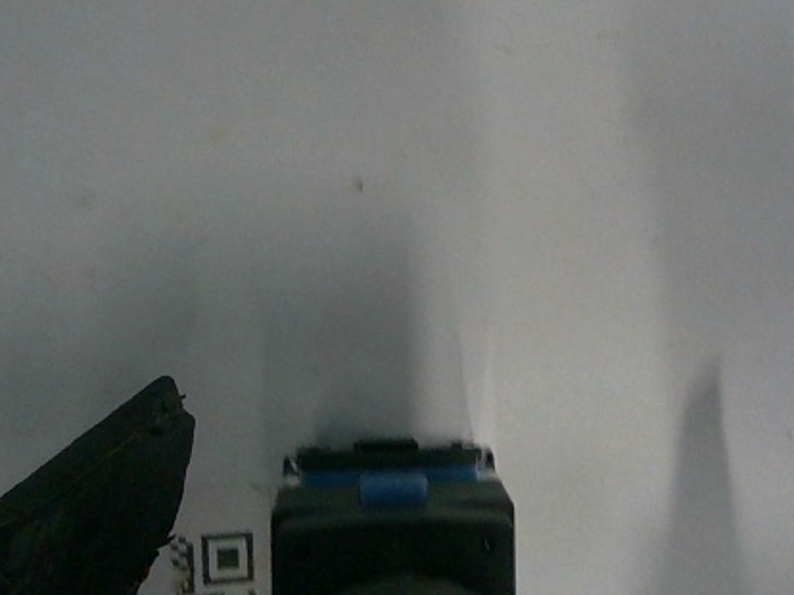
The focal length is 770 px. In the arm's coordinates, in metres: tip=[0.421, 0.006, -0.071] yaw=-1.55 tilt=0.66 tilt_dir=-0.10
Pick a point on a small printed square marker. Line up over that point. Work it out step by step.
Small printed square marker: at (223, 565)
Going straight down, the gripper lands at: (478, 391)
Error right in the image ≈ -0.039 m
Error up in the image ≈ -0.026 m
Image right, in the arm's axes = (cos(yaw), sin(yaw)) = (cos(-1.55), sin(-1.55)) = (0.021, -1.000)
Image up, in the arm's axes = (-sin(yaw), cos(yaw)) = (1.000, 0.021)
Move = error right · image right + error up · image up = -0.039 · (0.021, -1.000) + (-0.026) · (1.000, 0.021) = (-0.027, 0.038) m
Target = tip + move = (0.421, 0.006) + (-0.027, 0.038) = (0.394, 0.044) m
Length of the move = √((-0.027)² + 0.038²) = 0.047 m
Already lined up (within 0.02 m)? 0.047 ≥ 0.02, so no
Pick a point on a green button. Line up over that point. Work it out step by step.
Green button: at (394, 565)
Going straight down, the gripper lands at: (478, 391)
Error right in the image ≈ -0.013 m
Error up in the image ≈ -0.019 m
Image right, in the arm's axes = (cos(yaw), sin(yaw)) = (cos(-1.55), sin(-1.55)) = (0.021, -1.000)
Image up, in the arm's axes = (-sin(yaw), cos(yaw)) = (1.000, 0.021)
Move = error right · image right + error up · image up = -0.013 · (0.021, -1.000) + (-0.019) · (1.000, 0.021) = (-0.019, 0.013) m
Target = tip + move = (0.421, 0.006) + (-0.019, 0.013) = (0.402, 0.019) m
Length of the move = √((-0.019)² + 0.013²) = 0.023 m
Already lined up (within 0.02 m)? 0.023 ≥ 0.02, so no
